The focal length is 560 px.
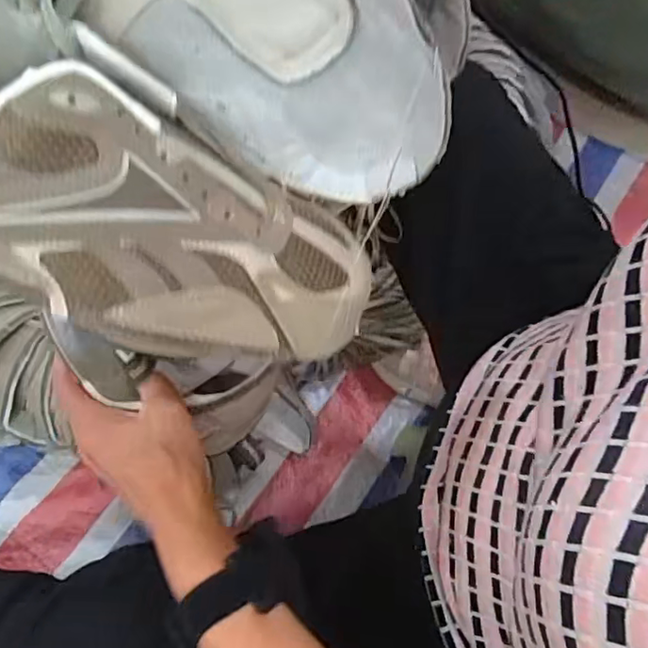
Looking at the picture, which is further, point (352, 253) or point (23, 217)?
point (352, 253)

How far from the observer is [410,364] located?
821mm

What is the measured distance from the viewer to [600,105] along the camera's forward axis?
1.07 metres

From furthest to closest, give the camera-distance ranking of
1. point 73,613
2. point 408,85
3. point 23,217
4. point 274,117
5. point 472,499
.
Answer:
point 73,613 → point 472,499 → point 274,117 → point 408,85 → point 23,217

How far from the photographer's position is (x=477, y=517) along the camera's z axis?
33.4cm

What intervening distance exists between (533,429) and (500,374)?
6.3cm

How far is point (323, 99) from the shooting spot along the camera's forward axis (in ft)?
1.00

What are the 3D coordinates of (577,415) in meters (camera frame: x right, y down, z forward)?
(0.112, 0.042, 0.263)

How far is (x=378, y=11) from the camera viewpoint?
0.871 feet

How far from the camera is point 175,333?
9.74 inches

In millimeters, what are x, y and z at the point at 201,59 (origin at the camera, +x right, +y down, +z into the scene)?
(-67, -140, 298)

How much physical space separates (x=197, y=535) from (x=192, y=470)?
0.120 feet

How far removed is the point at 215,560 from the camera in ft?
0.97

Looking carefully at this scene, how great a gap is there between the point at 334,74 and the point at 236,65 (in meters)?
0.05

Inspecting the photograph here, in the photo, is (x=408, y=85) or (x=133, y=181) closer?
(x=133, y=181)

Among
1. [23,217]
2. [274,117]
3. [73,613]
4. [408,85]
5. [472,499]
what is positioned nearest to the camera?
[23,217]

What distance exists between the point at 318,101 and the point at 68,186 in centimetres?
14.7

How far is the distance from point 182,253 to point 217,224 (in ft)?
0.07

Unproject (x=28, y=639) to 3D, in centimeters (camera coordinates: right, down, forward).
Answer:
(-20.7, 21.9, 36.7)

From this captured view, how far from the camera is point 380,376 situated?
2.831 ft

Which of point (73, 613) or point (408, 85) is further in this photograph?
point (73, 613)

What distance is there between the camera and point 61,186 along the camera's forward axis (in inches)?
8.54

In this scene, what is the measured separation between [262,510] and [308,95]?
1.926 ft
